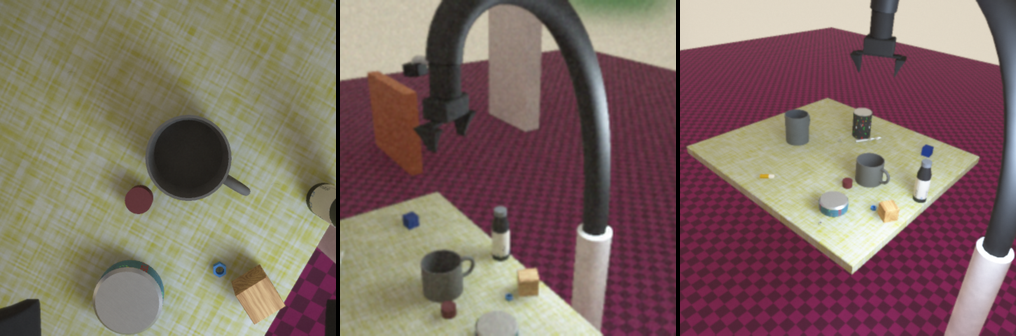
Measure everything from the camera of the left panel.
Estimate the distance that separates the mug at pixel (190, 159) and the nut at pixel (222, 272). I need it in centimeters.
15.0 cm
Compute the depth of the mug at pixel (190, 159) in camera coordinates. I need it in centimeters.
48.0 cm
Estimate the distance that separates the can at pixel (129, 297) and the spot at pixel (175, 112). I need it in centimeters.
23.1 cm
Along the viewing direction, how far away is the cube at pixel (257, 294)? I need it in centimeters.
45.2 cm
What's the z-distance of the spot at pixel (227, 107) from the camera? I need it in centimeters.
47.6 cm
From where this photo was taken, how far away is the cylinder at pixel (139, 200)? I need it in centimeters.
47.0 cm
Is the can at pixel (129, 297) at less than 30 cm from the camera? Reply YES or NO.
NO
